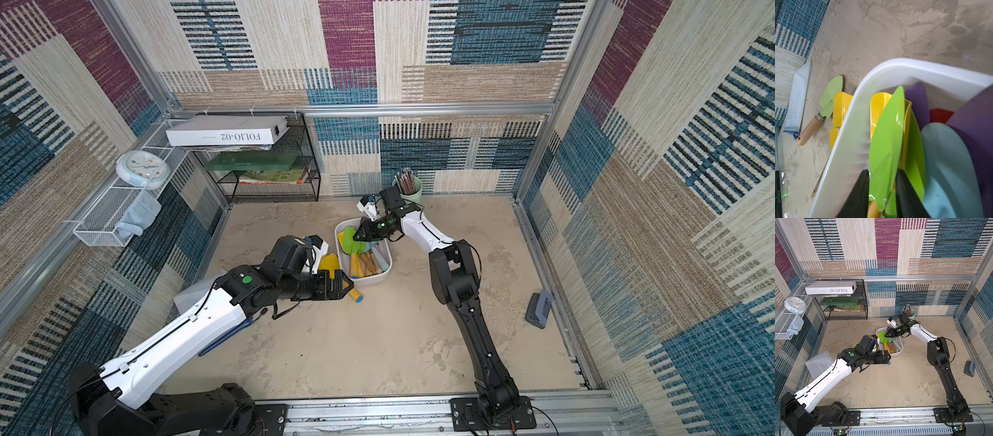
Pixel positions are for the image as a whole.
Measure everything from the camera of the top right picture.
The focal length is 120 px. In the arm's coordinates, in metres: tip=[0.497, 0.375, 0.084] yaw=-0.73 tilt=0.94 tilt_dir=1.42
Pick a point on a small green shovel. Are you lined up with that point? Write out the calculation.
Small green shovel: pixel (830, 98)
Going straight down, the gripper lands at: (915, 167)
Offset right in the picture ≈ -0.205 m
Offset up in the picture ≈ 0.125 m
Picture right, in the arm's axes = (cos(yaw), sin(yaw)) = (cos(-0.73), sin(-0.73)) = (0.745, -0.667)
Picture up, in the arm's axes = (-sin(yaw), cos(yaw)) = (0.667, 0.745)
Move = offset right × picture right + offset up × picture up = -0.205 × (0.745, -0.667) + 0.125 × (0.667, 0.745) = (-0.069, 0.230) m
New position = tip + move = (0.497, 0.375) + (-0.069, 0.230) = (0.428, 0.605) m
Length of the move = √((-0.069)² + 0.230²) = 0.240 m
Lined up (within 0.02 m)? 0.240 ≥ 0.02, so no
